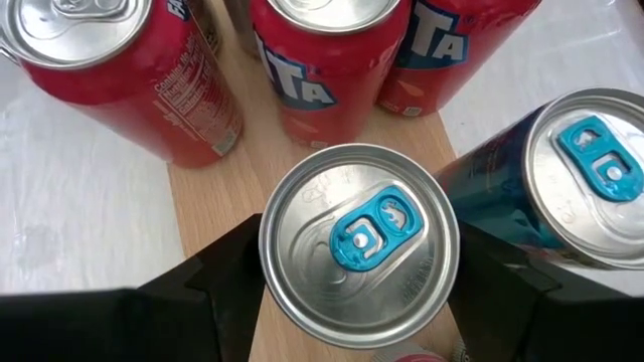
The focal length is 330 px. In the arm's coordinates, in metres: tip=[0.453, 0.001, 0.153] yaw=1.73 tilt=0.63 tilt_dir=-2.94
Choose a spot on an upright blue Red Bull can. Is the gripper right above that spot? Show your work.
Upright blue Red Bull can: at (359, 244)
Going straight down, the gripper lands at: (350, 237)
Gap right in the picture ~ 0.000 m
Gap up in the picture ~ -0.004 m
Picture right, in the arm's axes = (cos(yaw), sin(yaw)) = (cos(1.73), sin(1.73)) = (-0.159, 0.987)
Picture up, in the arm's axes = (-sin(yaw), cos(yaw)) = (-0.987, -0.159)
Move = gap right * picture right + gap up * picture up = 0.000 * (-0.159, 0.987) + (-0.004) * (-0.987, -0.159) = (0.004, 0.001) m
New position = tip + move = (0.453, 0.001) + (0.004, 0.001) = (0.457, 0.002) m
Length of the move = sqrt(0.004**2 + 0.001**2) = 0.004 m
Lined up (within 0.02 m)? 0.004 < 0.02, so yes
